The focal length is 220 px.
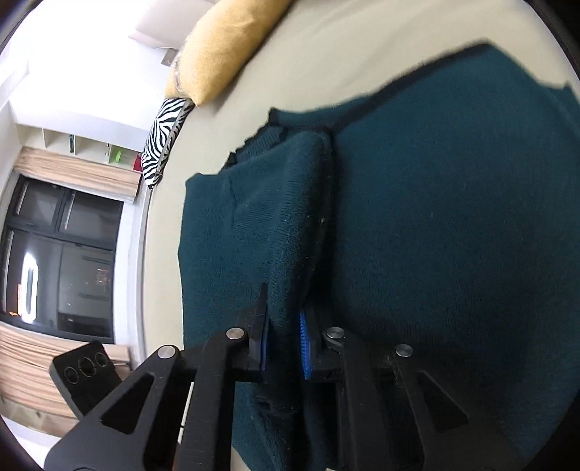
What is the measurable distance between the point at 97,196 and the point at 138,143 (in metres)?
0.911

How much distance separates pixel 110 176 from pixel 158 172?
74.31 inches

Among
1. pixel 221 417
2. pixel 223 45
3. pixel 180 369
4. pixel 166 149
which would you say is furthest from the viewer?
pixel 166 149

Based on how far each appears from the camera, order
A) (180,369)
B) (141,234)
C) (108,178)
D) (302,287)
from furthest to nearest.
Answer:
(108,178)
(141,234)
(302,287)
(180,369)

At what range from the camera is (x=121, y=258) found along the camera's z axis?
1928 millimetres

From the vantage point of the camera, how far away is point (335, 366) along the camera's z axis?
6.7 centimetres

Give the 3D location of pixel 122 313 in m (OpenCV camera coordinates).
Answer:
(-1.706, 0.853, 1.799)

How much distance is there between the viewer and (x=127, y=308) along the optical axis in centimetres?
179.7

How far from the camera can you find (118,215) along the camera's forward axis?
6.549 ft

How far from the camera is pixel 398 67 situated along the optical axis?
13.1 centimetres

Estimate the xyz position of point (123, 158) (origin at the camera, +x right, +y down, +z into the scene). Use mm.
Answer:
(-1691, -788, 1819)

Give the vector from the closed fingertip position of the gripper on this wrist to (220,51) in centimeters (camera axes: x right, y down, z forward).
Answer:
(-11.0, -35.0, 15.1)

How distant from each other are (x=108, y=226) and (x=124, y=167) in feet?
2.189

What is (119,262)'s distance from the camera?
1897 millimetres

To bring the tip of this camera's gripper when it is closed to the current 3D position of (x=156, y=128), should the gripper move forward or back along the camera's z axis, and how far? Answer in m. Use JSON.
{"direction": "forward", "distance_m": 0.455}

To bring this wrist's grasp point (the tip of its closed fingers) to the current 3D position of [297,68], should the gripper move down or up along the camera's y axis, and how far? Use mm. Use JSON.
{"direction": "up", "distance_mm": 244}

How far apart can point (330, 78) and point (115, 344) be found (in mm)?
2680

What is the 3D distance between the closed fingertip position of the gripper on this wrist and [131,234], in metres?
2.448

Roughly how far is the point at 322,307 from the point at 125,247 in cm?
254.1

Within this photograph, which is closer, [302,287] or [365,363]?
[365,363]

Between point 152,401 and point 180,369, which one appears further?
point 180,369

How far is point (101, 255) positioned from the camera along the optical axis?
182.4cm

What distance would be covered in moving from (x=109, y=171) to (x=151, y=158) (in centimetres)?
185.0

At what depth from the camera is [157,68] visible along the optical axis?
1.204 meters

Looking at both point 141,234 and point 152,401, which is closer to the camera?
point 152,401

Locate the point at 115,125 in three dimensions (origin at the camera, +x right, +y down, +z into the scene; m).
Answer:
(-1.413, -0.900, 1.313)

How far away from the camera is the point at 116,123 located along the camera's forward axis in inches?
51.12
